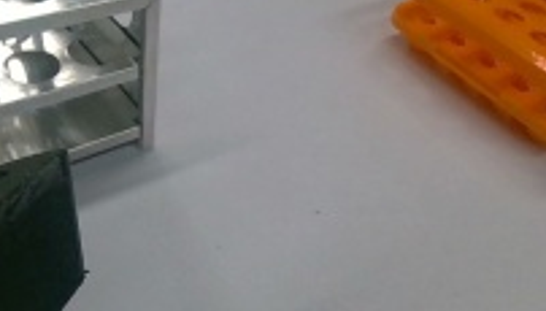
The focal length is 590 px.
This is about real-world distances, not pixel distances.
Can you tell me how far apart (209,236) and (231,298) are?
0.028 metres

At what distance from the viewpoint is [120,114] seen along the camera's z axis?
24.2 cm

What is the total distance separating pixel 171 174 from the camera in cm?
24.5

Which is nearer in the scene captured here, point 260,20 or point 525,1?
point 525,1

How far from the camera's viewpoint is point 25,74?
0.208 meters

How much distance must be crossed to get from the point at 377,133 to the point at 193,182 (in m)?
0.096

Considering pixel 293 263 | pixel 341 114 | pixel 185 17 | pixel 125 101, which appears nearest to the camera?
pixel 293 263

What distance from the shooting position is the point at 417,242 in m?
0.239

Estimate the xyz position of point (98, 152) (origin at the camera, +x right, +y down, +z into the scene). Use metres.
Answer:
(-0.070, -0.001, 0.241)

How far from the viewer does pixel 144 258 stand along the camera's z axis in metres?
0.214

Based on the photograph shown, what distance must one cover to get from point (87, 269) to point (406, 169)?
0.145 m

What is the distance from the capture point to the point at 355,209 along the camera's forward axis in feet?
0.810

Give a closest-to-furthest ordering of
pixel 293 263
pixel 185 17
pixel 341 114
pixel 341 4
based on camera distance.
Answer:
pixel 293 263, pixel 341 114, pixel 185 17, pixel 341 4

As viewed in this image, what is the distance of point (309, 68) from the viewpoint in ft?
1.032

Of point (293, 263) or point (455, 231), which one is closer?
point (293, 263)

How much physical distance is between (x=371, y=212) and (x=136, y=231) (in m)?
0.096

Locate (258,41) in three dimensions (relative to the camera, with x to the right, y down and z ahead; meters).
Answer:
(-0.008, -0.063, 0.326)

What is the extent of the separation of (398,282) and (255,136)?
9.3 centimetres

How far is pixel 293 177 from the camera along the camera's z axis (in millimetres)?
255

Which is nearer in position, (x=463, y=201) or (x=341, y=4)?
(x=463, y=201)

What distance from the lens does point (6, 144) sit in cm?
22.0

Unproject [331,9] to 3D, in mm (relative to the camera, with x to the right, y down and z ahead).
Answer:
(36, -90, 363)
